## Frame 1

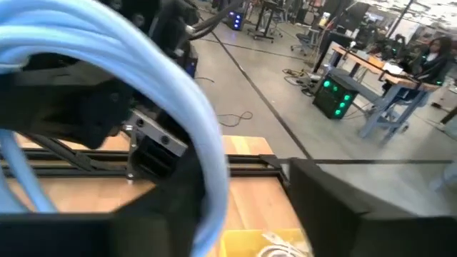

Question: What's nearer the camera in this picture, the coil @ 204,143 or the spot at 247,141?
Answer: The coil @ 204,143

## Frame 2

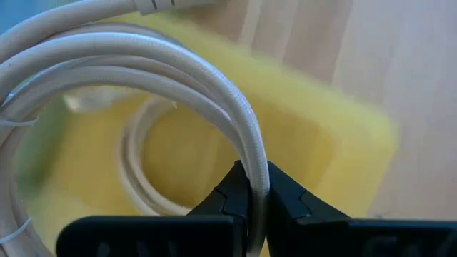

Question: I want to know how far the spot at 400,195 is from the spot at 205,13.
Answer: 25.1 cm

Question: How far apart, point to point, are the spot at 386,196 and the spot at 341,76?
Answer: 11.7 cm

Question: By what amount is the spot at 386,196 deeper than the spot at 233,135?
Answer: 11.8 cm

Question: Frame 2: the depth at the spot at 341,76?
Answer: 21.8 cm

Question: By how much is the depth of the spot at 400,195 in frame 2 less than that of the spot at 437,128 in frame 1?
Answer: 399.2 cm

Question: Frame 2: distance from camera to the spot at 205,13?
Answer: 23.0 cm

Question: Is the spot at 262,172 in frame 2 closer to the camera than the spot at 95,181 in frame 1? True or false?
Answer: True

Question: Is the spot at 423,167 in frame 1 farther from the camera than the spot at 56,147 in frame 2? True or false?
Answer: True

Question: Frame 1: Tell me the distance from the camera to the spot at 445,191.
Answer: 253.3 cm

